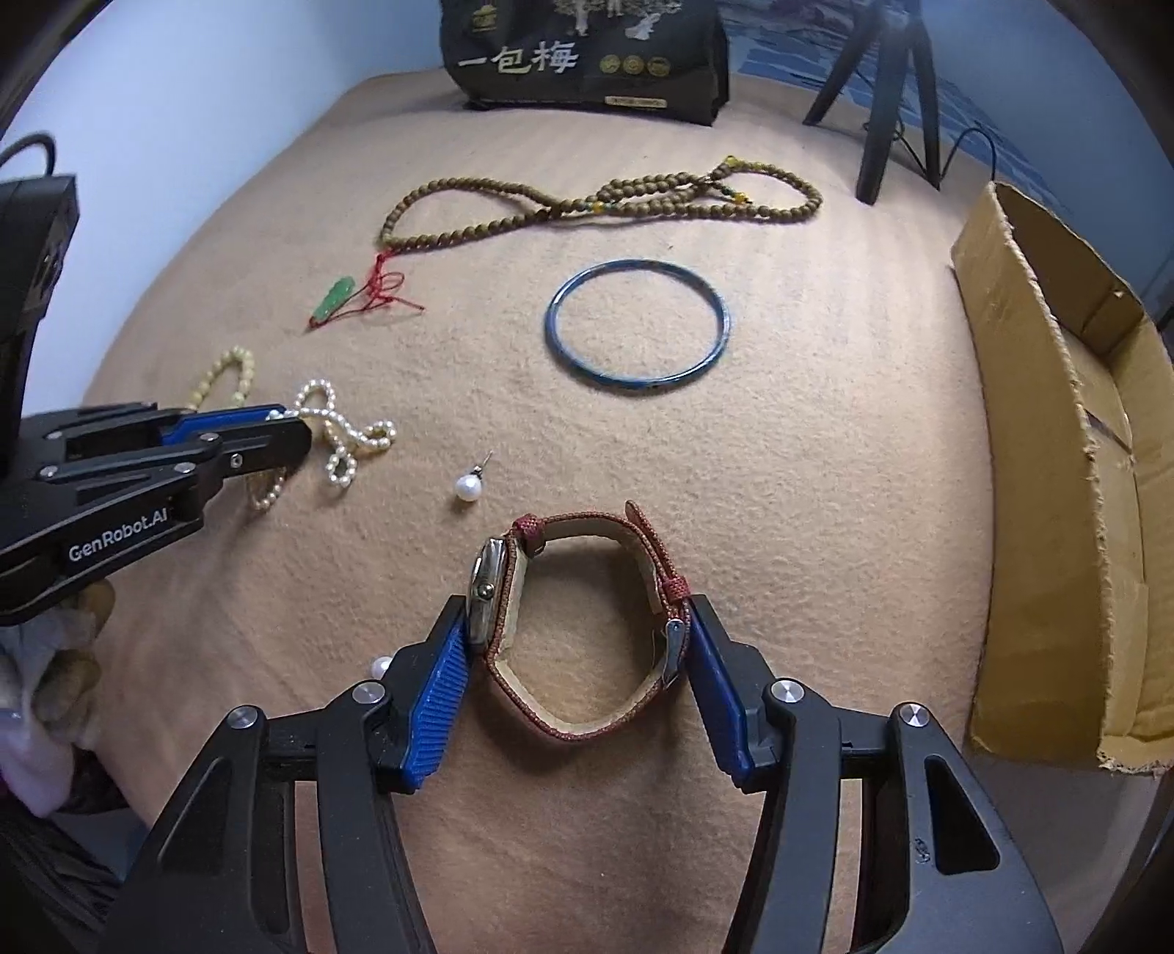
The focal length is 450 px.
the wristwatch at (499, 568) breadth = 5.4 cm
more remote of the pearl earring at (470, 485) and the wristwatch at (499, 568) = the pearl earring
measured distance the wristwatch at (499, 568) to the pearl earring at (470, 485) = 3.8 cm
